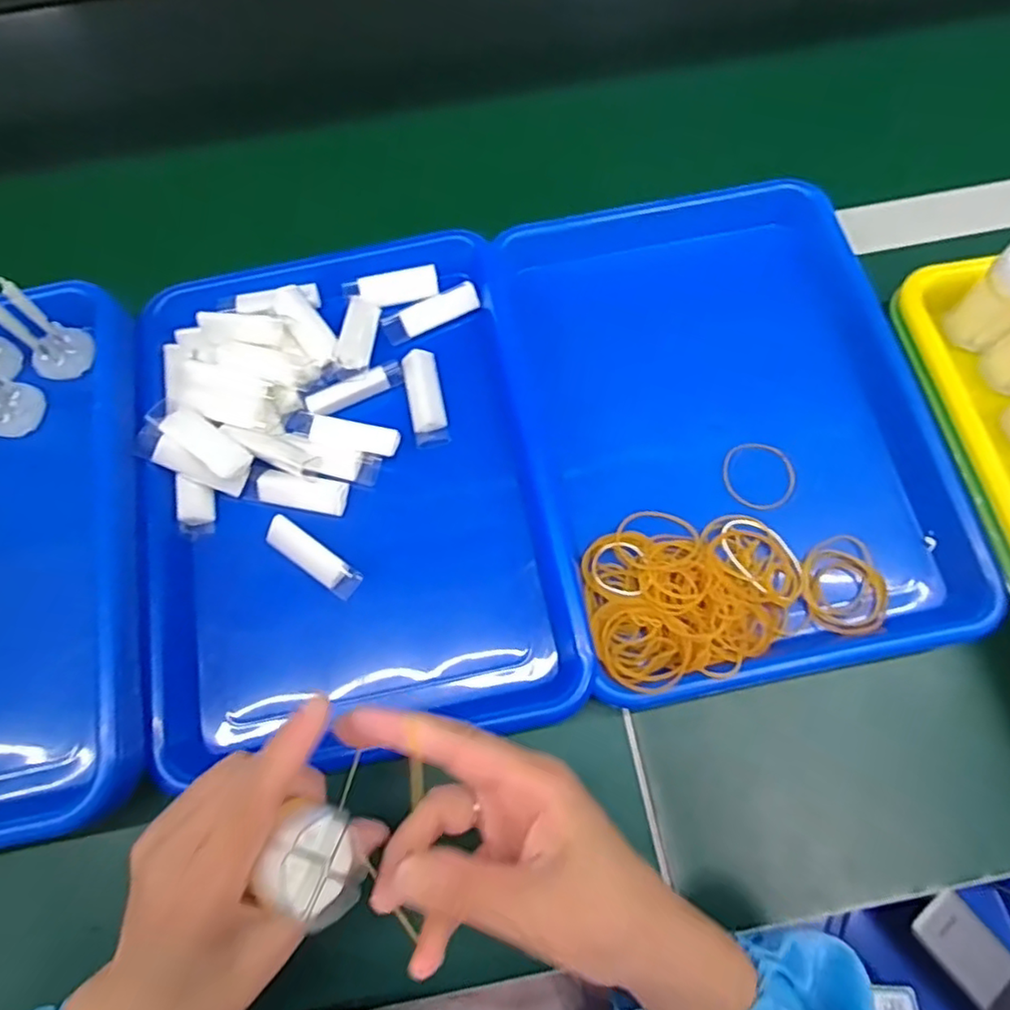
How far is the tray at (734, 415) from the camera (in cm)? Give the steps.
Endpoints: (678, 199), (804, 675)
Physical span ≈ 31.3 cm
Span in the image = √((804 - 678)² + (675 - 199)²) = 492 px
Focal length ≈ 630 px
Depth = focal length × physical span / span in the image = 630 × 31.3 / 492 = 40.1 cm
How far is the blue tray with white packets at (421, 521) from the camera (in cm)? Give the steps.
Endpoints: (417, 236), (502, 733)
Physical span ≈ 32.5 cm
Span in the image = √((502 - 417)² + (733 - 236)²) = 504 px
Depth = focal length × physical span / span in the image = 630 × 32.5 / 504 = 40.6 cm
